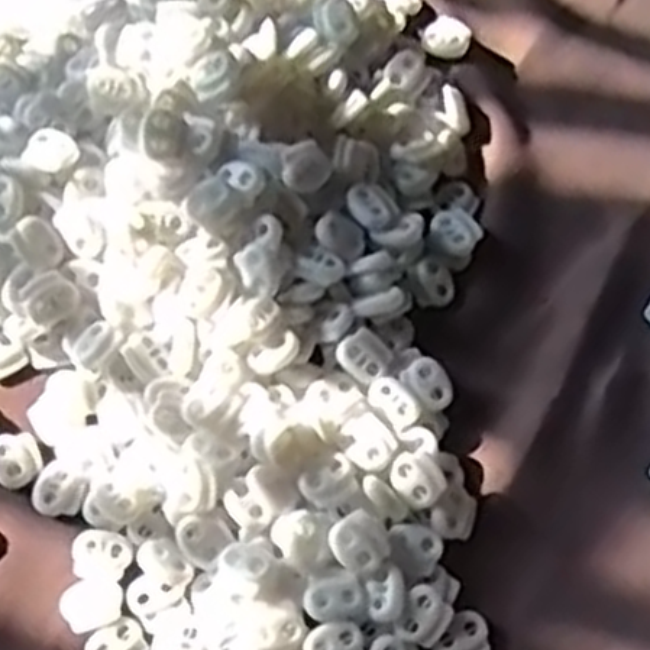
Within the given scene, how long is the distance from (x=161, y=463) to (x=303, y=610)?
0.078 m

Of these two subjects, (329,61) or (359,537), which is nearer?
(359,537)

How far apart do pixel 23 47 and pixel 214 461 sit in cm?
21.3

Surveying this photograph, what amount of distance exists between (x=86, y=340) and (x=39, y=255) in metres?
0.039

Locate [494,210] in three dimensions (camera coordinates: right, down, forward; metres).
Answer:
(0.074, -0.049, 0.491)

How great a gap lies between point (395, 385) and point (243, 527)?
84 mm

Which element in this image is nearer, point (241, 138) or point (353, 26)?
point (241, 138)

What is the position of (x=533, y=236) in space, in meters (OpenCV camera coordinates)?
(0.091, -0.038, 0.488)

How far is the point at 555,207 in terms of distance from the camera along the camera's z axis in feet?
1.632

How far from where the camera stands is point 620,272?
1.570ft

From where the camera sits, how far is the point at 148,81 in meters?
0.480

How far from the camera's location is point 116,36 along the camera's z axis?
486 millimetres

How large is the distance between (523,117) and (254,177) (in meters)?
0.139

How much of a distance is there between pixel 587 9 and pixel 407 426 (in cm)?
24.2

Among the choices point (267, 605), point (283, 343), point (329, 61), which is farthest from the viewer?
point (329, 61)

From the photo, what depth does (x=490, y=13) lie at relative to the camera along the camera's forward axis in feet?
1.795

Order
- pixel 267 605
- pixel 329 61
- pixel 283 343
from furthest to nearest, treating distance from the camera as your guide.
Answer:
pixel 329 61, pixel 283 343, pixel 267 605

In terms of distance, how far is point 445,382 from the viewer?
1.459 ft

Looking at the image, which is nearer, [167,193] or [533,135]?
[167,193]

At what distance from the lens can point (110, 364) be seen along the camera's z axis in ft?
1.450

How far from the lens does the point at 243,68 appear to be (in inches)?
18.42

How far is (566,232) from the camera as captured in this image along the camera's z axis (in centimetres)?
49.1

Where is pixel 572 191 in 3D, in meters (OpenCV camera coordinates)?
(0.111, -0.059, 0.503)
